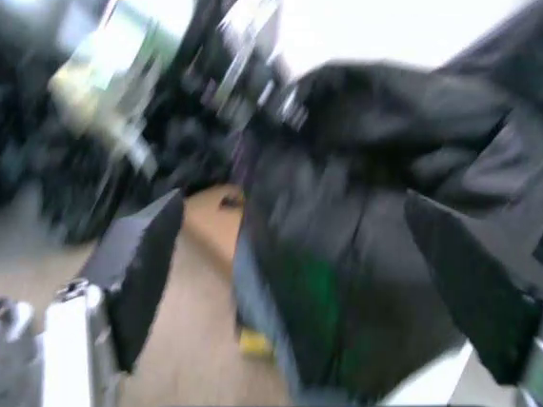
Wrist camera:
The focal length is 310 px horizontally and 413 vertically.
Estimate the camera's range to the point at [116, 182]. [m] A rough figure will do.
0.80 m
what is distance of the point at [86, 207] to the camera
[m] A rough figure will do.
0.75 m
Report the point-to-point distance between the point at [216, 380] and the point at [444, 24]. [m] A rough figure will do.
0.61 m
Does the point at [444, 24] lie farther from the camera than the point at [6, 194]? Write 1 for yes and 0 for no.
0
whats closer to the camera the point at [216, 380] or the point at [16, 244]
the point at [216, 380]
